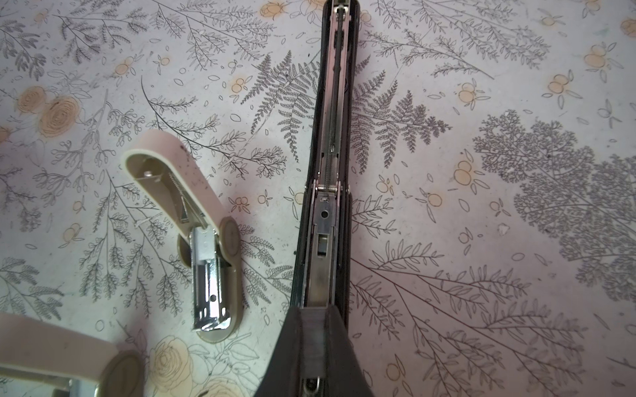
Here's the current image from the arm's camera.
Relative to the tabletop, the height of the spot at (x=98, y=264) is 0.00 m.
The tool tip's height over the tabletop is 0.04 m.
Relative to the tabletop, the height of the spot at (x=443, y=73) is 0.00 m.
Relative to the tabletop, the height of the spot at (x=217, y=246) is 0.02 m.
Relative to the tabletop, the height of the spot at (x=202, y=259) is 0.02 m.
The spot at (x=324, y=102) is 0.03 m above the tabletop.
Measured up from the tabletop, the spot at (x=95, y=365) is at 0.03 m.
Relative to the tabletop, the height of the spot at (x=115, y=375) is 0.02 m.
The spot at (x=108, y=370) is 0.02 m above the tabletop.
